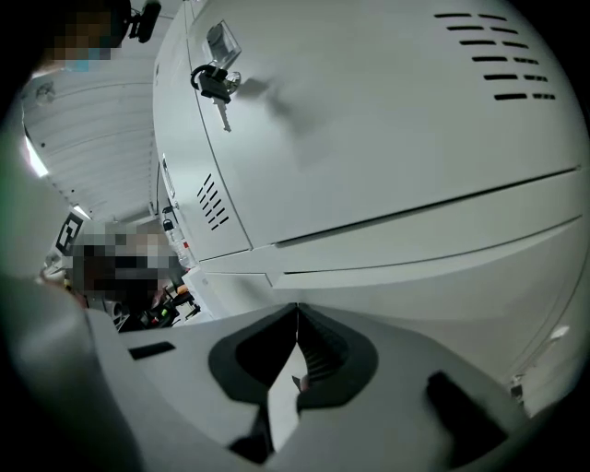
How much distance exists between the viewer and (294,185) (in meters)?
0.089

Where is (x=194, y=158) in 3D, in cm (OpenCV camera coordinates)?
(-13.7, -10.5, 15.0)

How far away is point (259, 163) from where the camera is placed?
9.6cm

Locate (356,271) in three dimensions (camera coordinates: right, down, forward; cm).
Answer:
(4.1, 2.5, 9.0)

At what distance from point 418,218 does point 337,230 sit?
0.154ft

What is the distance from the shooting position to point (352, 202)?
7.4 cm

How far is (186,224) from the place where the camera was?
262 millimetres

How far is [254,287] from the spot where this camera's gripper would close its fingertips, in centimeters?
9.4

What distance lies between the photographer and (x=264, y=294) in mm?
176

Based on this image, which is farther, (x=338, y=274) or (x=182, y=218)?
(x=182, y=218)

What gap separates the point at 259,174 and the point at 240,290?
0.650ft

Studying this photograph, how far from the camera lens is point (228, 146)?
10.9 cm

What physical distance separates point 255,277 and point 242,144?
146 millimetres

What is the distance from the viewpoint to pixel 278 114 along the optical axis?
7.3 centimetres

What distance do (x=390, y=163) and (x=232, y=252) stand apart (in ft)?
0.620

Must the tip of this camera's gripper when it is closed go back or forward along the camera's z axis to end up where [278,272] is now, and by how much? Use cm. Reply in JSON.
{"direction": "forward", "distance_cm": 3.2}

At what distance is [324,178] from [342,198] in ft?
0.051

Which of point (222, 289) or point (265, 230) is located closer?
point (265, 230)

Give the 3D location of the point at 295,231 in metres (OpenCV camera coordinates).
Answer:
(-0.001, -0.003, 0.103)

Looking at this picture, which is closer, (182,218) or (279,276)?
(279,276)

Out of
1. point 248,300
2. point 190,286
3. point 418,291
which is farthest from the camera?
point 190,286

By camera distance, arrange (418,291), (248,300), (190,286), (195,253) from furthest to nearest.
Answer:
1. (190,286)
2. (195,253)
3. (248,300)
4. (418,291)

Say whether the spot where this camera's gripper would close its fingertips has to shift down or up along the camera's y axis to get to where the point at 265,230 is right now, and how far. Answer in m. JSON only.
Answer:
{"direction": "up", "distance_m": 0.058}

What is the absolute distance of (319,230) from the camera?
0.092 meters

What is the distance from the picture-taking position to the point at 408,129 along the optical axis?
45 millimetres

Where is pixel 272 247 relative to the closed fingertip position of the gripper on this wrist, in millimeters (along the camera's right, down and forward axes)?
(-16, -42, 23)

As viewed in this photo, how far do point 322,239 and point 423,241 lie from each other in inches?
2.45
